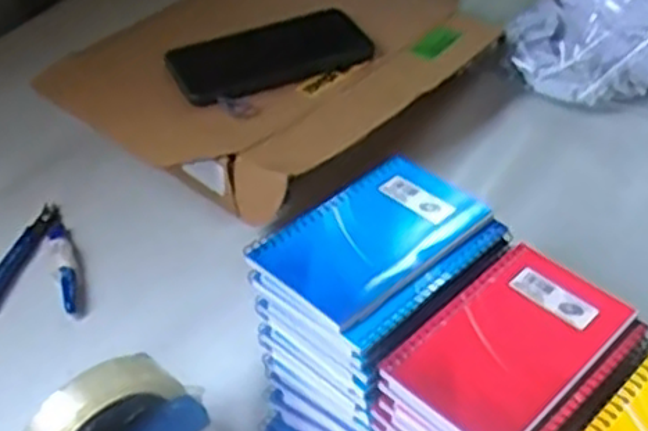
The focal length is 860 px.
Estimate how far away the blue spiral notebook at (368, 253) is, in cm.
52.1
